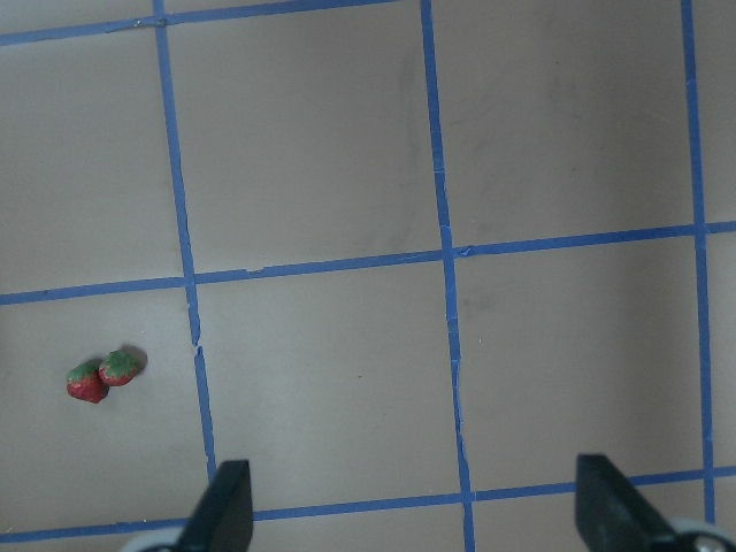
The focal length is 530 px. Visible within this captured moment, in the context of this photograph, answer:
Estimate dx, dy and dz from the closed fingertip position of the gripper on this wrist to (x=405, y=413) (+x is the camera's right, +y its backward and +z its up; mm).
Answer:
(22, -353, -73)

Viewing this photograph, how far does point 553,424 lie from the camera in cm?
51.4

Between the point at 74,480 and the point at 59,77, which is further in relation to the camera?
the point at 74,480

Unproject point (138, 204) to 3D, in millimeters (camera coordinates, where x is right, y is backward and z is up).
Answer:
(-215, -496, 68)

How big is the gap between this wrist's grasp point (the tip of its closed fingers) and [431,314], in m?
0.348

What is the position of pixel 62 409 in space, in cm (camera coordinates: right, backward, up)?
(-29.6, -51.3, -12.7)

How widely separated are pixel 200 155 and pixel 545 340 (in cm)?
36.6

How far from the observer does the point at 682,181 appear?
49.3 centimetres

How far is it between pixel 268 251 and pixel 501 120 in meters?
0.247

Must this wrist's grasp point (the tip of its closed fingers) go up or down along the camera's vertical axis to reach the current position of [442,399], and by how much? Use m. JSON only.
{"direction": "down", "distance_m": 0.059}

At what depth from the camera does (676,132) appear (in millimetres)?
489

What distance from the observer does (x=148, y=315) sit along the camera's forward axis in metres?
0.505

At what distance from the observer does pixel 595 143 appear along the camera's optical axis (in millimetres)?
491

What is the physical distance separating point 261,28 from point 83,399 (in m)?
0.378

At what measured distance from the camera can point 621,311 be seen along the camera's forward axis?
50.4 cm

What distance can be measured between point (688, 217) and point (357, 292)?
0.317 meters

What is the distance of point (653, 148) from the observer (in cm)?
49.1

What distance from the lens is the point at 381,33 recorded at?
0.482 m

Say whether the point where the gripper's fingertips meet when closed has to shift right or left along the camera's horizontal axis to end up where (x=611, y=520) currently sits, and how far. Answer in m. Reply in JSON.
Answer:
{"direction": "right", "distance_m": 0.044}

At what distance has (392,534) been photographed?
1.716ft

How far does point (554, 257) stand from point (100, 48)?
459mm

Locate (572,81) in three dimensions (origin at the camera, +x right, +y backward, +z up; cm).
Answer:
(18.5, -48.6, 17.9)

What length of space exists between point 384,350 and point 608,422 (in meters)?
0.227
